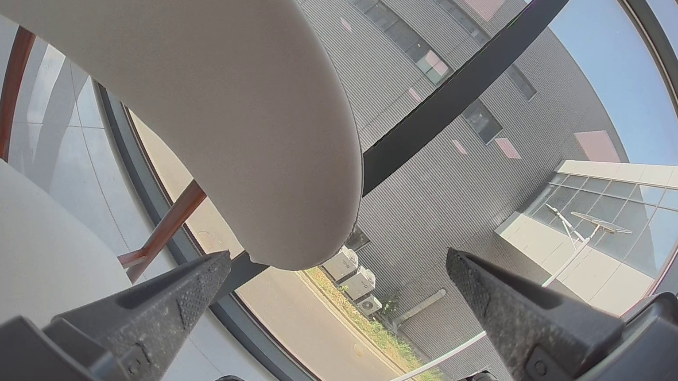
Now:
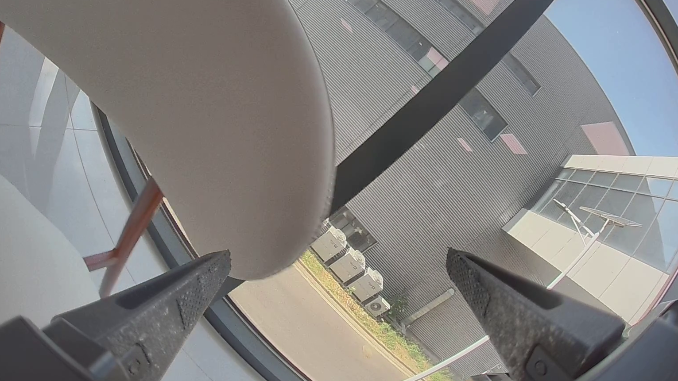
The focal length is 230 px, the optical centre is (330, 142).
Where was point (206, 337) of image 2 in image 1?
[213, 331]
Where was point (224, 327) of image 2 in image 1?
[230, 320]
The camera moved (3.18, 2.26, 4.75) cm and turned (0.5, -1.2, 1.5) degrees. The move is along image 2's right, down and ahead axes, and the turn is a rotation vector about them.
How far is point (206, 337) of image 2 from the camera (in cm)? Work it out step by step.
In image 1: (213, 331)
Lens distortion: too large to triangulate
Depth ≈ 53.0 cm
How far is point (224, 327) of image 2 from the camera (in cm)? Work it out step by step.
In image 1: (230, 320)
Lens distortion: too large to triangulate
Depth ≈ 56.9 cm
